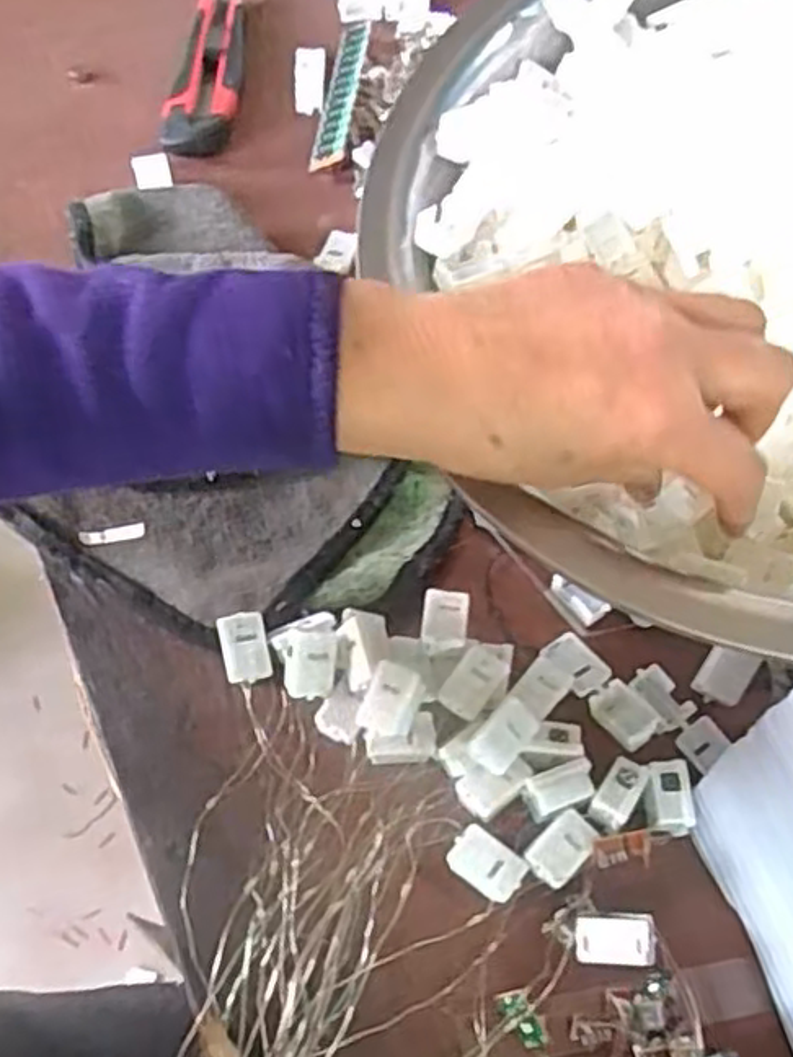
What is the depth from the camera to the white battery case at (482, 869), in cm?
35.2
